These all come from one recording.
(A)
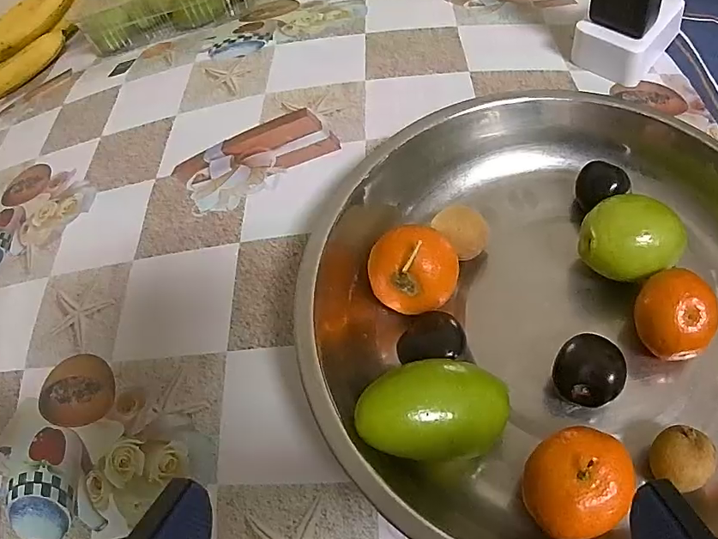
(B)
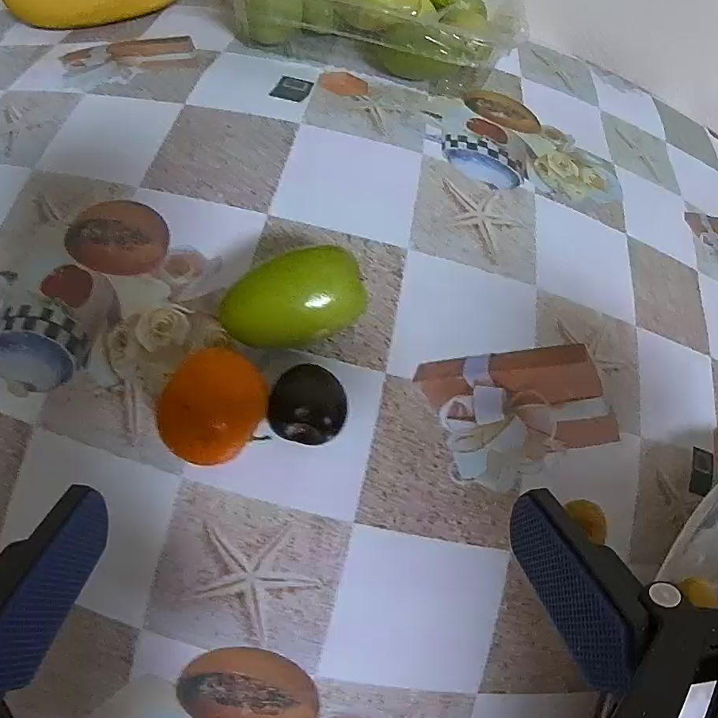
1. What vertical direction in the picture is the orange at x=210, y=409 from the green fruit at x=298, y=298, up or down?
Down
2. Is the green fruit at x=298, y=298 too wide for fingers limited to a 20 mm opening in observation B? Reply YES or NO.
YES
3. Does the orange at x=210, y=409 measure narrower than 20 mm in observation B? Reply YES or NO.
NO
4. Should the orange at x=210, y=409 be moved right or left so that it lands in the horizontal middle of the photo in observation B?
Right
